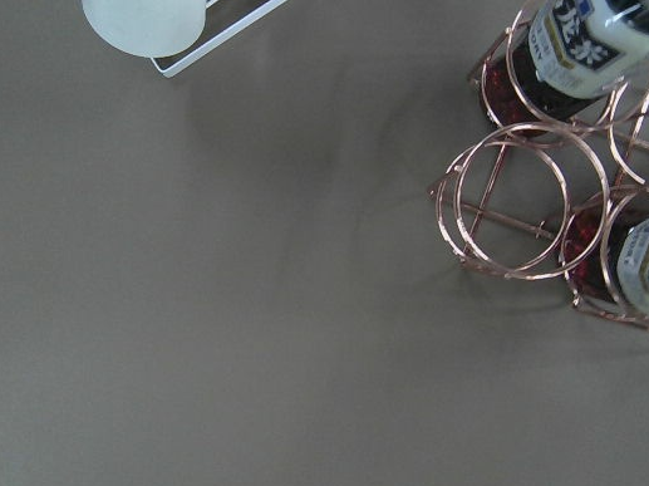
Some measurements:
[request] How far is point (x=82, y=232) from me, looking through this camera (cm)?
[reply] Approximately 42.7 cm
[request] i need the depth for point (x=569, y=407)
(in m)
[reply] Approximately 0.413 m
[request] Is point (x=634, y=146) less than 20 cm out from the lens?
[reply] No
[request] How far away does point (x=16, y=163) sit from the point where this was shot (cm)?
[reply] Approximately 43.0 cm
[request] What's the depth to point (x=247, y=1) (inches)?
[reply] Approximately 16.8 in
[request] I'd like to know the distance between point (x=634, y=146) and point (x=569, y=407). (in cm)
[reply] Approximately 18.9 cm
